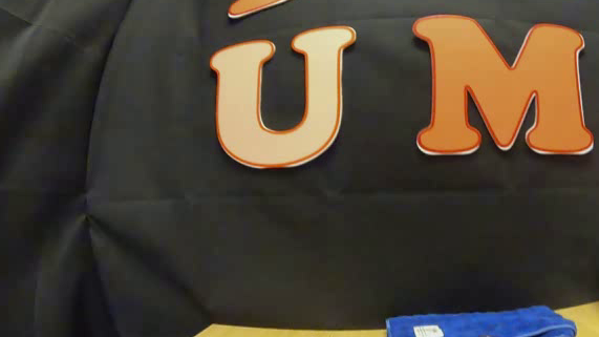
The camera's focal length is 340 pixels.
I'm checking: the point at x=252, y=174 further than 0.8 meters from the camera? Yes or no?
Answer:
No
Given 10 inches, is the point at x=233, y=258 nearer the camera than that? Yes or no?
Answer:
No
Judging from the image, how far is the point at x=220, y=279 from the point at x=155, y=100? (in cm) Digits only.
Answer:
45.0
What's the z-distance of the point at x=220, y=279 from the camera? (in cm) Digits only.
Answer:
64.7
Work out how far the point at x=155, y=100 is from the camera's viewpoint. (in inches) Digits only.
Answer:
27.0
